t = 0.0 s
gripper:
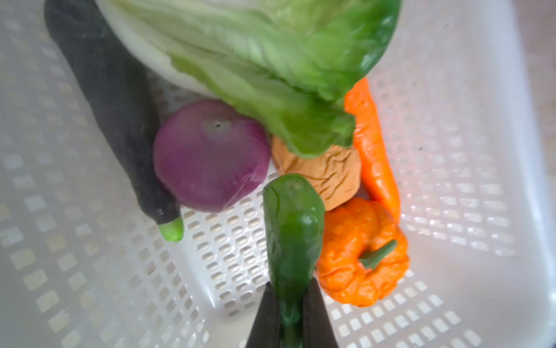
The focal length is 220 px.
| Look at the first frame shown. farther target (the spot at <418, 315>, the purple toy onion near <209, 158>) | the spot at <418, 315> |
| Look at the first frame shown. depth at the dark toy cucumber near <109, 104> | 143 millimeters |
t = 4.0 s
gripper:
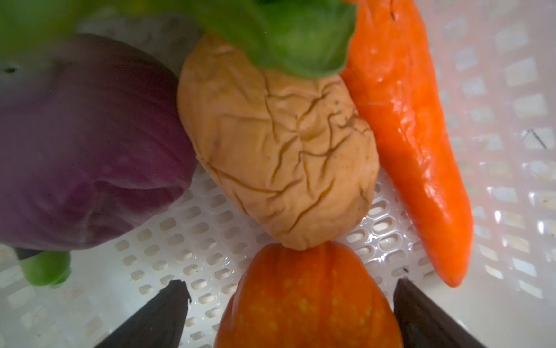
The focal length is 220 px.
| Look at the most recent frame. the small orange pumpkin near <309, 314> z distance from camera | 70 millimeters |
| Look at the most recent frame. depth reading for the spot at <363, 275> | 82 millimeters |
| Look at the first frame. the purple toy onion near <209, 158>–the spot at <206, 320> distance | 147 millimeters |
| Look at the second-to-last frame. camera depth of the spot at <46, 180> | 125 millimeters |
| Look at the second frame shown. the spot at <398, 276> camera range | 121 millimeters |
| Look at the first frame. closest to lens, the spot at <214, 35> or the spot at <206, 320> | the spot at <214, 35> |
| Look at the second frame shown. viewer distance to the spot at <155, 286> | 135 millimeters |
